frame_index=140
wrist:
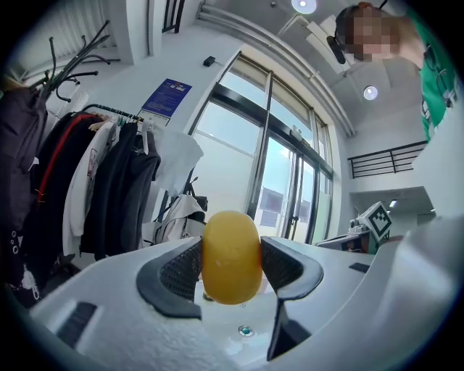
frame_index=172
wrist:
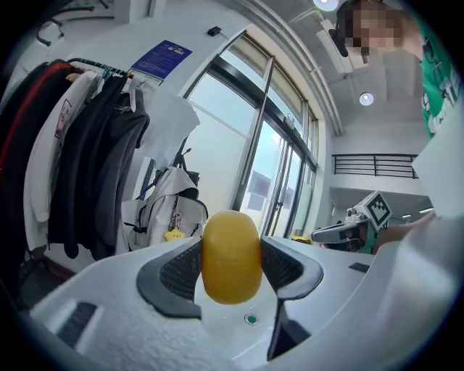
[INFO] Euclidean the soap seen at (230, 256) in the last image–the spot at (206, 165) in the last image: 110.6 centimetres
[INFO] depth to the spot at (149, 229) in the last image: 32.5 centimetres
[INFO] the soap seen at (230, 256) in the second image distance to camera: 8.3 centimetres
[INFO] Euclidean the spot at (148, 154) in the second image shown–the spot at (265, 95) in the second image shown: 184.6 centimetres
